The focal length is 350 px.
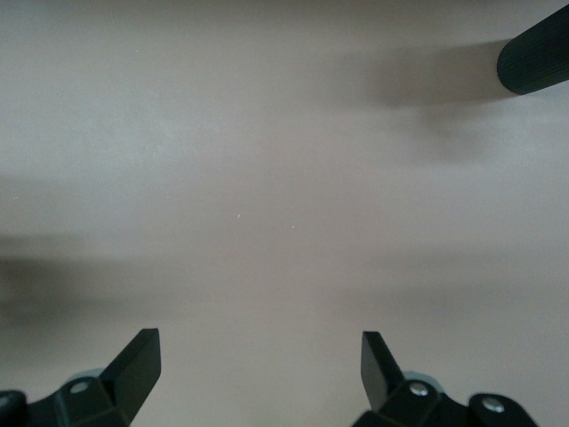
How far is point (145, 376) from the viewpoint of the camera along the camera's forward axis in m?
0.14

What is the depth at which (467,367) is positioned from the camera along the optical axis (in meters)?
0.65

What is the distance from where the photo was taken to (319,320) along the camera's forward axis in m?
0.64

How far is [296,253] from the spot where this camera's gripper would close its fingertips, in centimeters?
46.3

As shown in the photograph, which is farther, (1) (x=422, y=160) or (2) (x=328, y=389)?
(2) (x=328, y=389)

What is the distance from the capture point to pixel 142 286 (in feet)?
2.09

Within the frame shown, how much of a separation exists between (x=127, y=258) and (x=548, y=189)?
769 millimetres

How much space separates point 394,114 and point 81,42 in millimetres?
552

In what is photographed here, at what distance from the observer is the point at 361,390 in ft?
2.16

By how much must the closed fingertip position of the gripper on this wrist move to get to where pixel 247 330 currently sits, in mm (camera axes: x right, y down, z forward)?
(-63, 157, 482)

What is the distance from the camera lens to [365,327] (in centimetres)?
64.2

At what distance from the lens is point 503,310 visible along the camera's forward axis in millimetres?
635

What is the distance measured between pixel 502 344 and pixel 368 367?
25.51 inches

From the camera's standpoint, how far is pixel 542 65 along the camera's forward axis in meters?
0.47

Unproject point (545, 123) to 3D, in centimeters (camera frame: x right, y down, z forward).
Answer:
(45.0, -15.9, 59.2)

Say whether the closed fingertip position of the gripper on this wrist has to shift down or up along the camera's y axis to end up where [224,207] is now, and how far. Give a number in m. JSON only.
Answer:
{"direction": "up", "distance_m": 0.073}

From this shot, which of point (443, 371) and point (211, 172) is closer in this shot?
point (211, 172)

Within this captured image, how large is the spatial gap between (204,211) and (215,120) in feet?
0.53

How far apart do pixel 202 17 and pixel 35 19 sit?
0.28 meters

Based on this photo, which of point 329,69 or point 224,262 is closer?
point 329,69

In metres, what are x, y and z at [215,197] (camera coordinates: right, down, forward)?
(-0.127, -0.030, 0.615)

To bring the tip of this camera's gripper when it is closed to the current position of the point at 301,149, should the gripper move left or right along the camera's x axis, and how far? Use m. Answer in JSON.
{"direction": "right", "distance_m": 0.037}

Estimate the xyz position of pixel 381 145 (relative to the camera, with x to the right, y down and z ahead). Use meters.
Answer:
(0.166, -0.121, 0.600)

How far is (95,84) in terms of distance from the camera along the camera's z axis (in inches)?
23.32

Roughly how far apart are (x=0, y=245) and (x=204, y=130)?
1.438ft
